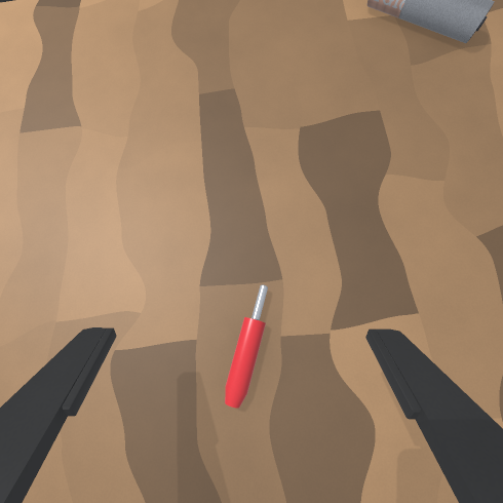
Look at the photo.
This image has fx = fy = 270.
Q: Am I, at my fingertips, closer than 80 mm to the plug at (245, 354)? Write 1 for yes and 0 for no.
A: 1
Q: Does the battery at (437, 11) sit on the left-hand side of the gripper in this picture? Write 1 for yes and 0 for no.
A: 0
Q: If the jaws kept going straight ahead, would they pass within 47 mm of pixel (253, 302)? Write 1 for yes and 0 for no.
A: 1
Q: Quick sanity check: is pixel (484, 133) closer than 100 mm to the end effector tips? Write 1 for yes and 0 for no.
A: 0
